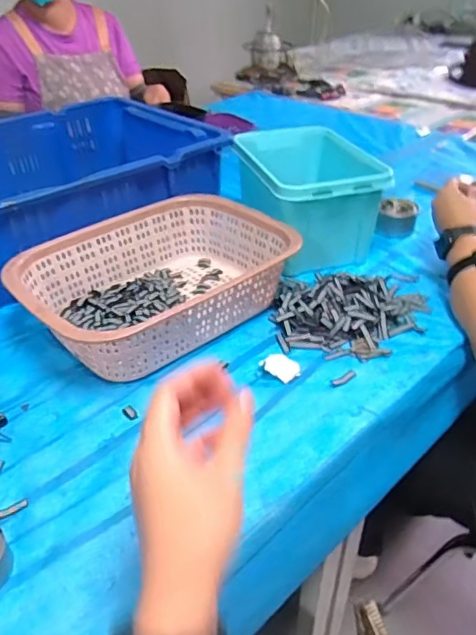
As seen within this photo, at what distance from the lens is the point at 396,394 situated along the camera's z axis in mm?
643

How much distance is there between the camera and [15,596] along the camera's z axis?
446 millimetres

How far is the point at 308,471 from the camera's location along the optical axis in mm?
550

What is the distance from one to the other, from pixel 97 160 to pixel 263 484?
917mm

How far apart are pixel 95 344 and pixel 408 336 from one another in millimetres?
423

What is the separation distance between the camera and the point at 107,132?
118.0cm

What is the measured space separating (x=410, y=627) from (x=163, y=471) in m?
1.06

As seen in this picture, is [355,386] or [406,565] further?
[406,565]

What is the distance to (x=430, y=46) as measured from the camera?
2105 millimetres

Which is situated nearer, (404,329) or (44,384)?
(44,384)

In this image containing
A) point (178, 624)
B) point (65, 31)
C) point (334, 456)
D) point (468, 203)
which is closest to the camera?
point (178, 624)

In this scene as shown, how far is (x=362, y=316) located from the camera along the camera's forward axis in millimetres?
733

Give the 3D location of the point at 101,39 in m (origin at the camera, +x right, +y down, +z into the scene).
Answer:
(-0.402, -0.816, 1.577)

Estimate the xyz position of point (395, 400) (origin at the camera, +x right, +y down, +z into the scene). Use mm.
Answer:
(194, 102, 636)

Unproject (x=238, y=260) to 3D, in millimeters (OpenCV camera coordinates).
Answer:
(0, -94, 866)

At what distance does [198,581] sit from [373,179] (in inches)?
25.88

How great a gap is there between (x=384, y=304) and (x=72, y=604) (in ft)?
1.84

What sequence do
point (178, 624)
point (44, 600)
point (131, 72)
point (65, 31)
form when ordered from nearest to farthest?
1. point (178, 624)
2. point (44, 600)
3. point (65, 31)
4. point (131, 72)

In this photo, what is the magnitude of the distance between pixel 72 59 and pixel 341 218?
109.6cm

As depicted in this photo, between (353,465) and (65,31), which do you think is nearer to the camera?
(353,465)

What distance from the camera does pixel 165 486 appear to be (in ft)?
1.01

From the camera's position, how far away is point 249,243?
838mm

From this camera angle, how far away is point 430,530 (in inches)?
42.47
